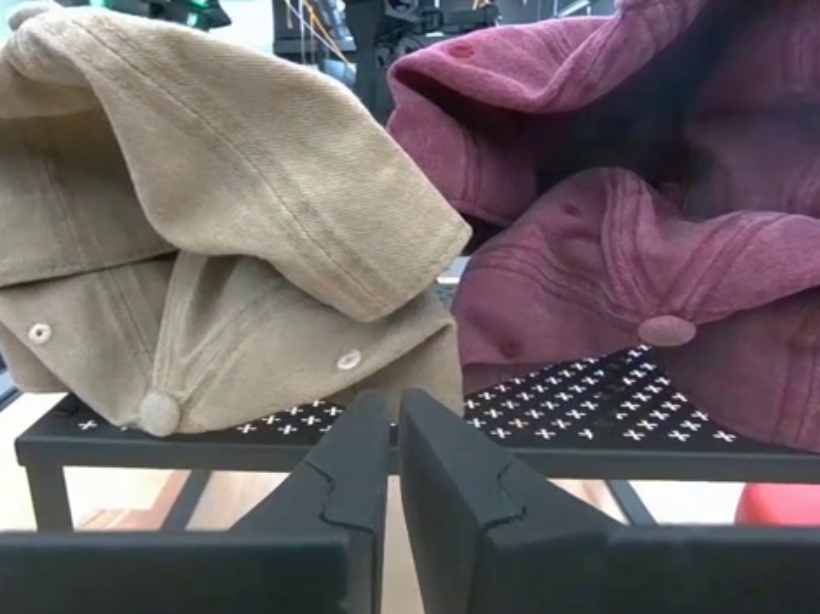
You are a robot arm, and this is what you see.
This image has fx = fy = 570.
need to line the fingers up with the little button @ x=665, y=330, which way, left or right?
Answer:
Should be right.
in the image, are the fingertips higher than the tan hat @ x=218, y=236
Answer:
No.
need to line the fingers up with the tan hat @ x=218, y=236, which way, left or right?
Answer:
Should be left.
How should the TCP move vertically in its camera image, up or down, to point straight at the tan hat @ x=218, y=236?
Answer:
Direction: up.
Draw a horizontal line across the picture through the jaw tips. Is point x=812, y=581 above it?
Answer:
No.
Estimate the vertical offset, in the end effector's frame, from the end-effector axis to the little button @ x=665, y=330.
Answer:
It's 1.2 inches down in the gripper's frame.
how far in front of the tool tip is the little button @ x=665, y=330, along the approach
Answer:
4.6 inches.
